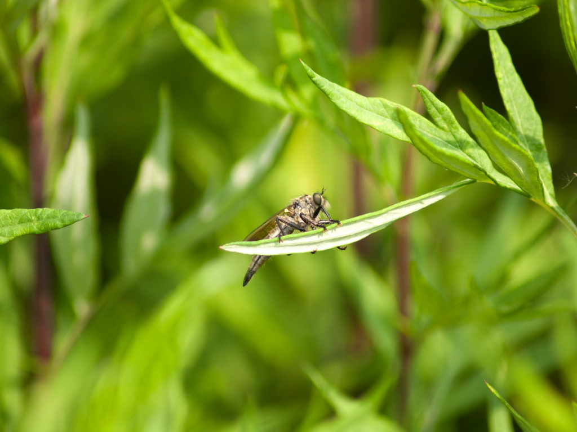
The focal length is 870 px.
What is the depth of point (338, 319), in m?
0.187
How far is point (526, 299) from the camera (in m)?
0.121
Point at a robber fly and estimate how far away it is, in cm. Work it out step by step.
Location: (289, 223)
Endpoints: (242, 282), (325, 199)
Size in the image = sqrt((325 - 242)^2 + (282 - 199)^2) = 117 px
Real size: about 1.9 cm
Depth = focal length * real size / size in the image = 870 * 1.9 / 117 = 14.1 cm
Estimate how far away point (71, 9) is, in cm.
14.0
